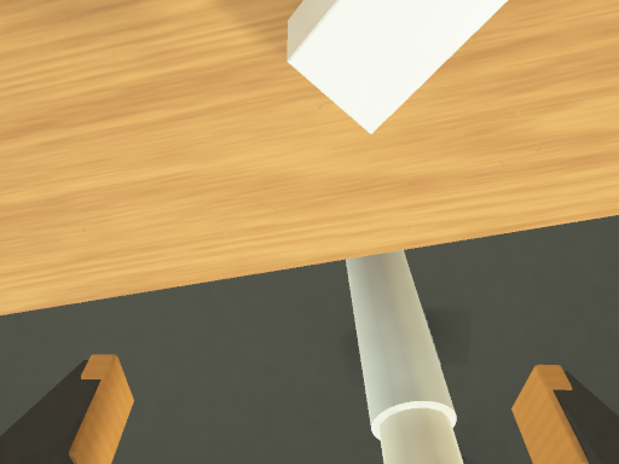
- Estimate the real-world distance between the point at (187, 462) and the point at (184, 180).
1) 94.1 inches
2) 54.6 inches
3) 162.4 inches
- 1
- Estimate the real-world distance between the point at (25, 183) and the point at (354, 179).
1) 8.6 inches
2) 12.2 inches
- 1
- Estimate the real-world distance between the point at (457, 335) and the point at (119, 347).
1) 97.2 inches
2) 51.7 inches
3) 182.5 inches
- 2
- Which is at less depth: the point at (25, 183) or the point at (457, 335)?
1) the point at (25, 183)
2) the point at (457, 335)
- 1
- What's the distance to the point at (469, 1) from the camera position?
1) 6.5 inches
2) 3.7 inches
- 1
